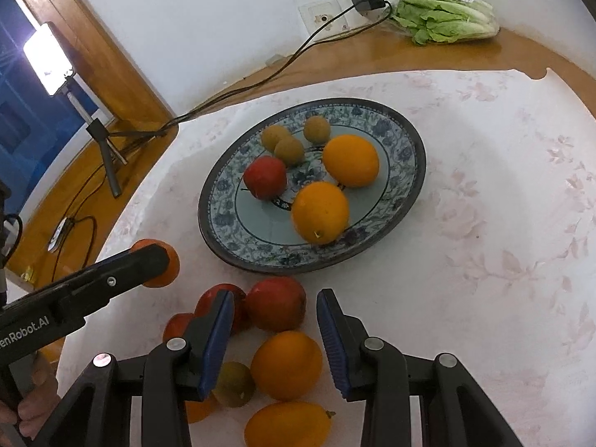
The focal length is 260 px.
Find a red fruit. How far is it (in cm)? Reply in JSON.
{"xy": [276, 304], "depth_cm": 11.7}
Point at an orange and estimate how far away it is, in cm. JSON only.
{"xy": [286, 365], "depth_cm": 10.0}
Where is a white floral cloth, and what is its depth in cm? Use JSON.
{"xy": [483, 283], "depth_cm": 9.8}
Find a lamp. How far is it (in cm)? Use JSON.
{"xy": [102, 138], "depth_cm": 37.4}
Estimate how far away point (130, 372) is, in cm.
6.2
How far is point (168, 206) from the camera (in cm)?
26.1
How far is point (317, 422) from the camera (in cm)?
8.4
